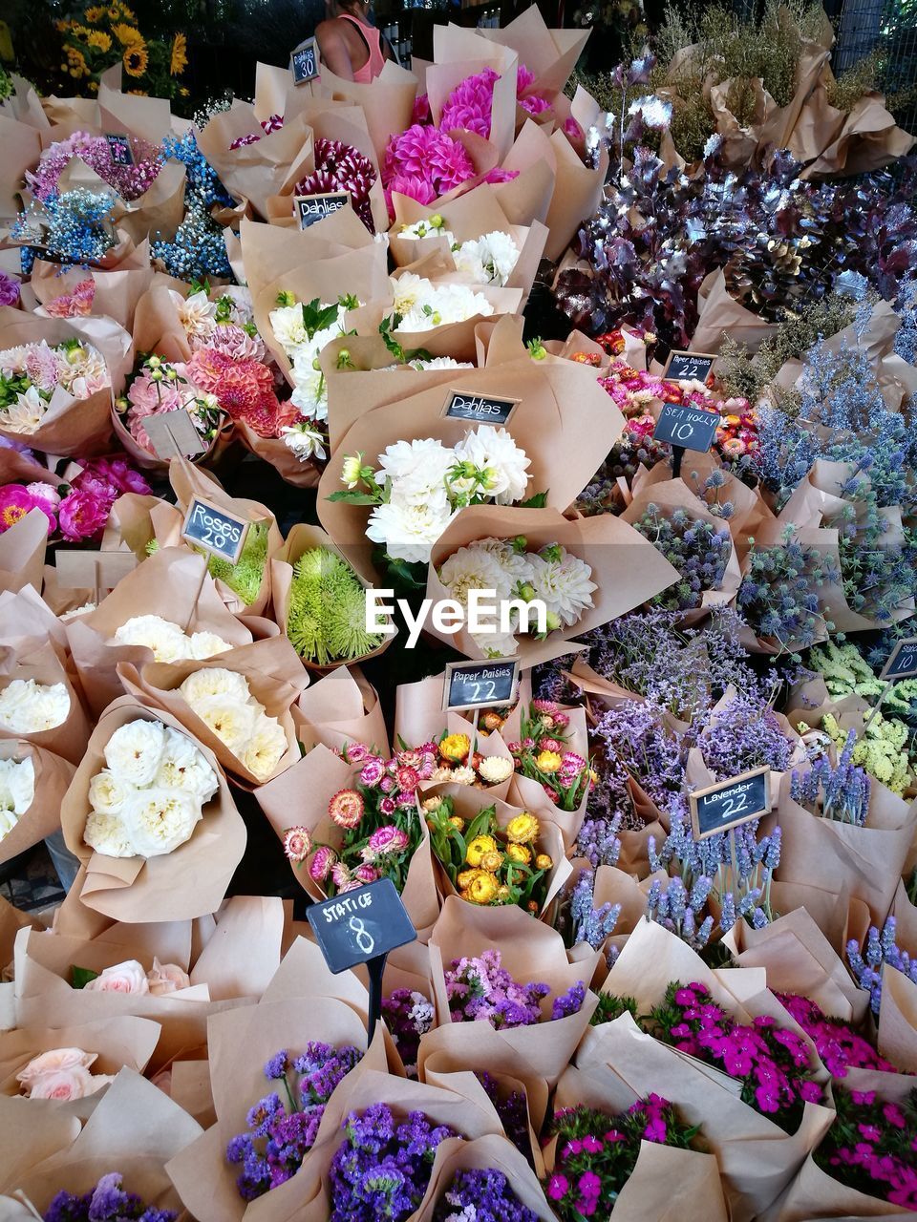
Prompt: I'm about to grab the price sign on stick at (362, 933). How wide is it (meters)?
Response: I'd estimate 0.100 meters.

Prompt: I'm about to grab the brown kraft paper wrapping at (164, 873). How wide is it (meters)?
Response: I'd estimate 0.224 meters.

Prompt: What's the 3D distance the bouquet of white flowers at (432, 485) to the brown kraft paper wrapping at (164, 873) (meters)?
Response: I'd say 0.627 meters.

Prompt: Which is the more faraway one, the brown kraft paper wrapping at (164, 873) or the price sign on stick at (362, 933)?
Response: Farther: the brown kraft paper wrapping

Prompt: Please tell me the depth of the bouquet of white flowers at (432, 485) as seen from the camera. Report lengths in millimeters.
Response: Roughly 1578 millimeters.

